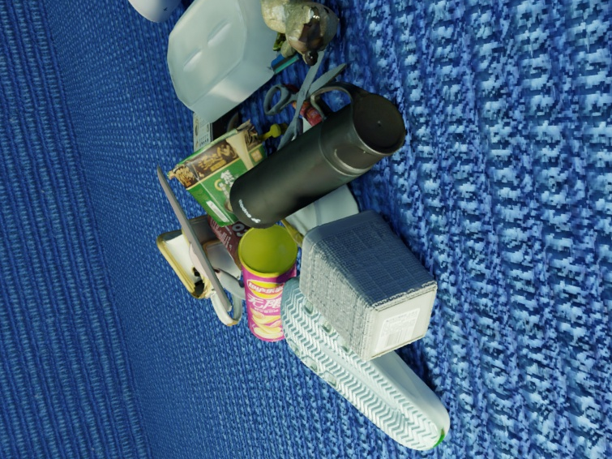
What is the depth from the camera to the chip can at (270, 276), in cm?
96.7
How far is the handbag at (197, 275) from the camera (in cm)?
117.3
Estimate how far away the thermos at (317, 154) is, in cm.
75.7
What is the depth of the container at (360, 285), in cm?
72.7
